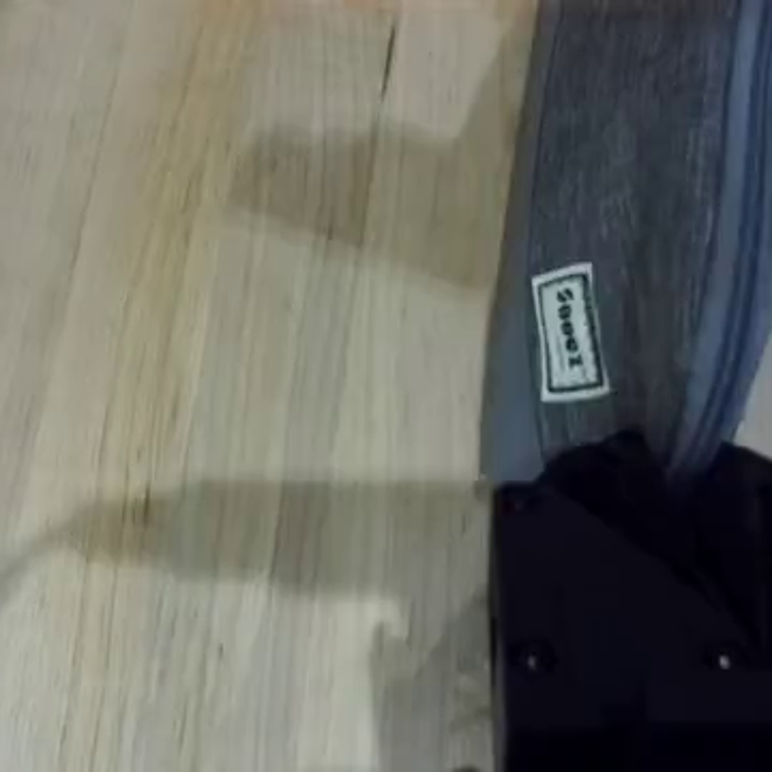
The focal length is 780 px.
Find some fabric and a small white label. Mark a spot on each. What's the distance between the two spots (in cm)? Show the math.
Fabric: pixel (640, 322), depth: about 19.8 cm
Small white label: pixel (569, 333), depth: about 21.3 cm
Offset across the image: about 1.6 cm
Depth offset = 21.3 - 19.8 = 1.5 cm
Total distance = sqrt(offset across the image^2 + depth offset^2) = sqrt(1.6^2 + 1.5^2) = 2.2 cm
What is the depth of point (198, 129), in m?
0.268
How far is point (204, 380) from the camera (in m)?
0.250
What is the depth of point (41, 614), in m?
0.231
